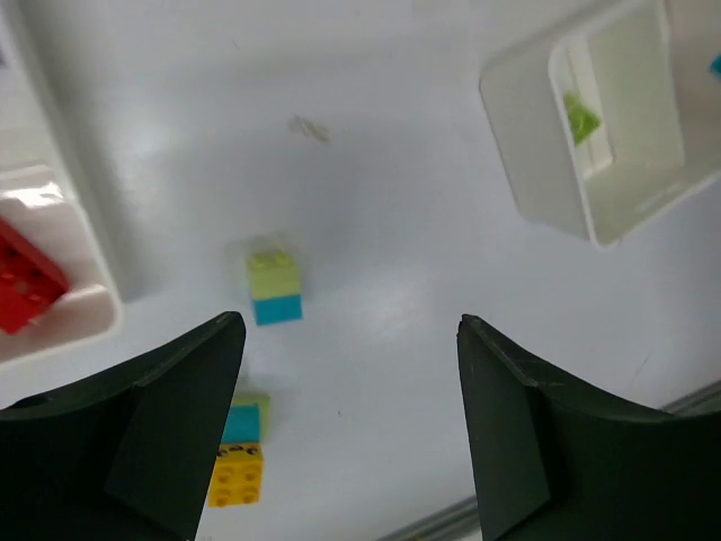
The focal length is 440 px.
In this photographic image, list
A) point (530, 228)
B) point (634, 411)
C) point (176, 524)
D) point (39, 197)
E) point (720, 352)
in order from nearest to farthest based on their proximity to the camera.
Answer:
point (634, 411), point (176, 524), point (39, 197), point (530, 228), point (720, 352)

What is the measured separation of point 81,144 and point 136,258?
75 millimetres

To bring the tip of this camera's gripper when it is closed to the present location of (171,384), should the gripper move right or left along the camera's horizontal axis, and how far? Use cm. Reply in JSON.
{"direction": "left", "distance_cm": 3.6}

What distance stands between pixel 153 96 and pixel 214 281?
124 millimetres

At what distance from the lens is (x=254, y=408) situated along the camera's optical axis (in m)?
0.303

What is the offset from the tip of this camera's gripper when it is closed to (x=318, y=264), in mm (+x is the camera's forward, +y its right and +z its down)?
(184, -26, -24)

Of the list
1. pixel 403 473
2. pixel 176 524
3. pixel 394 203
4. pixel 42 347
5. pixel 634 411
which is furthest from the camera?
pixel 403 473

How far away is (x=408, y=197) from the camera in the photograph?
34.4cm

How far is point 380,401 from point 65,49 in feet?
1.089

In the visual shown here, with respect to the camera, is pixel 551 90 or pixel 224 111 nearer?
pixel 551 90

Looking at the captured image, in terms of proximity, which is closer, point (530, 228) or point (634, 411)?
point (634, 411)

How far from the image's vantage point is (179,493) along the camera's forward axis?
0.334 ft

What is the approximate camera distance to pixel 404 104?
324 millimetres

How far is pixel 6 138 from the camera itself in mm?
246

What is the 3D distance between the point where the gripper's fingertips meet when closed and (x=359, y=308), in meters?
0.206

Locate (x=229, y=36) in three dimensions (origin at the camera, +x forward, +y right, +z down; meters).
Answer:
(0.274, -0.082, -0.149)

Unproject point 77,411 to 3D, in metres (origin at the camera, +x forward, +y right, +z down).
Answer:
(0.067, -0.043, 0.021)

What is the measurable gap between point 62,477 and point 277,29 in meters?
0.288

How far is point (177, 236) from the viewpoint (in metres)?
0.295

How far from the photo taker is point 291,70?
29.2cm

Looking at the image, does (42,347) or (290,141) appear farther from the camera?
(290,141)

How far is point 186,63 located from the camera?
270 mm

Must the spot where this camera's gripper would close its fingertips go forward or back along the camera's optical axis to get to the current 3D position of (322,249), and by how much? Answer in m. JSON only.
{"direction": "forward", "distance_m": 0.182}

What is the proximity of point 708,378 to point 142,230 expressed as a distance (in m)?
0.652

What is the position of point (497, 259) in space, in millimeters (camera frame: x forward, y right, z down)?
(389, 120, -13)

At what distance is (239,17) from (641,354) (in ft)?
1.678

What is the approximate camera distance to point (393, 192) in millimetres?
339
